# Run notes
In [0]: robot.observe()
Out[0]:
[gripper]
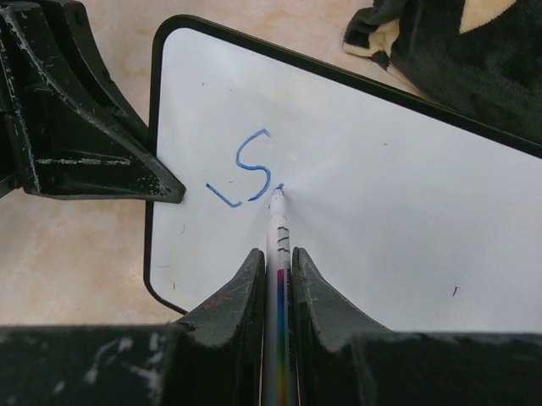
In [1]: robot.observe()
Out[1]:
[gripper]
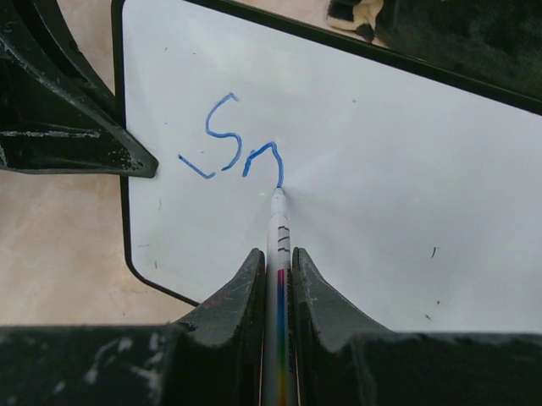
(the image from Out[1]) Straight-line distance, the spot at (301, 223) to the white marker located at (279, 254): 8 centimetres.
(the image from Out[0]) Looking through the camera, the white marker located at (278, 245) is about 14 centimetres away.
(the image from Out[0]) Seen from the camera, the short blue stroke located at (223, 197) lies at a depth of 22 centimetres.
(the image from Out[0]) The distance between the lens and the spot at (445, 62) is 32 centimetres.
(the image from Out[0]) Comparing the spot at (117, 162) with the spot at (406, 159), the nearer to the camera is the spot at (406, 159).
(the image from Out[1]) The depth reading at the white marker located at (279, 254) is 13 centimetres.
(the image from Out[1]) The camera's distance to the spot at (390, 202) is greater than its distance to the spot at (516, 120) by 4 centimetres.
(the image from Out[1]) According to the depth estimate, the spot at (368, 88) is 16 centimetres from the camera.
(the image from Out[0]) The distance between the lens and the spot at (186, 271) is 27 centimetres.
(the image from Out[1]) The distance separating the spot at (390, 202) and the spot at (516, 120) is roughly 6 centimetres.
